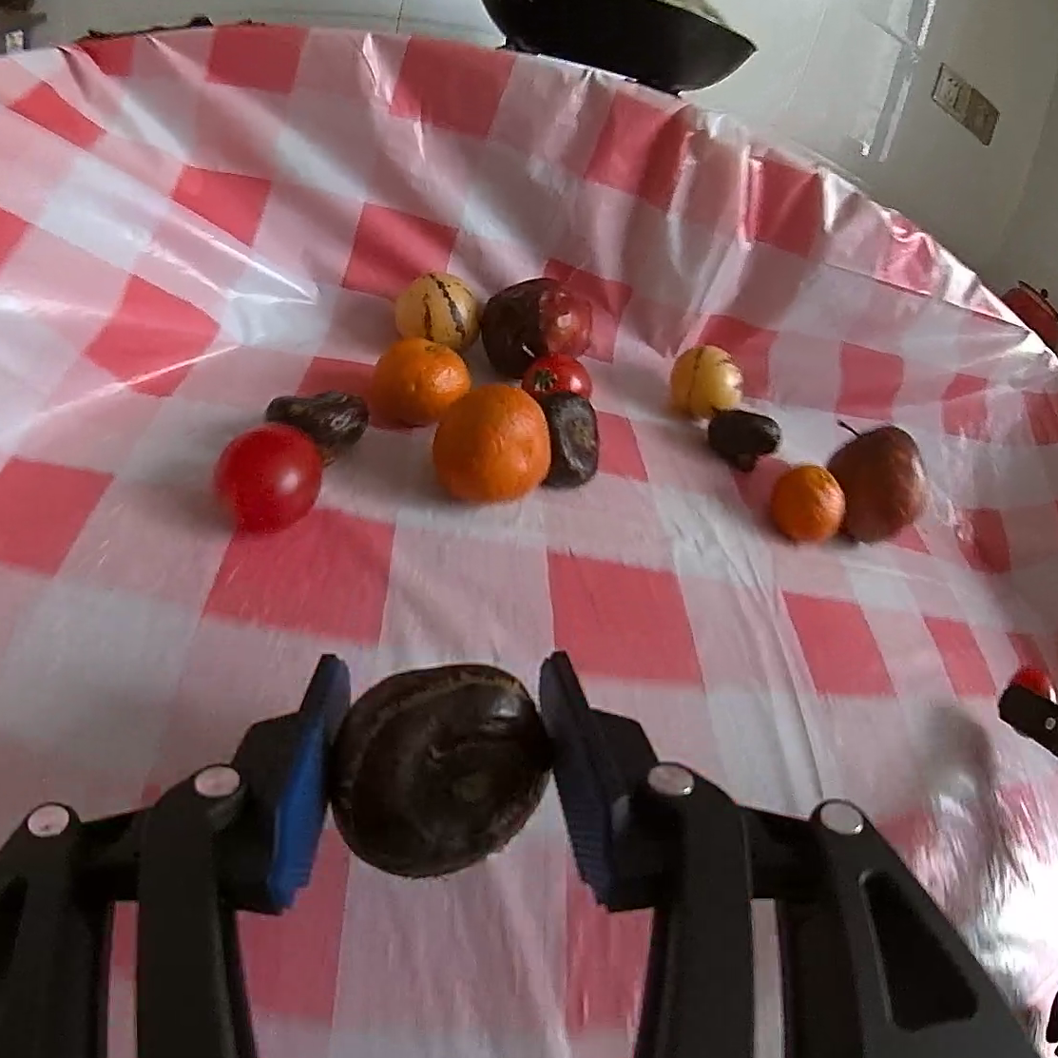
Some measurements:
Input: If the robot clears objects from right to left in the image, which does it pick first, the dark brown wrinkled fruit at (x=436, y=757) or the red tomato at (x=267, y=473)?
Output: The dark brown wrinkled fruit.
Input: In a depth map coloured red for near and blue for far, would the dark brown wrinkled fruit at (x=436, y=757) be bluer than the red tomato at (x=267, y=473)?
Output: No.
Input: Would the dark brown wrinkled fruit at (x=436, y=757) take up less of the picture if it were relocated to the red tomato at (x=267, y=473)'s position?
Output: Yes.
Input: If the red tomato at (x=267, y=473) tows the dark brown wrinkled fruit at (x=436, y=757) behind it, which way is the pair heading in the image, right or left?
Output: Left.
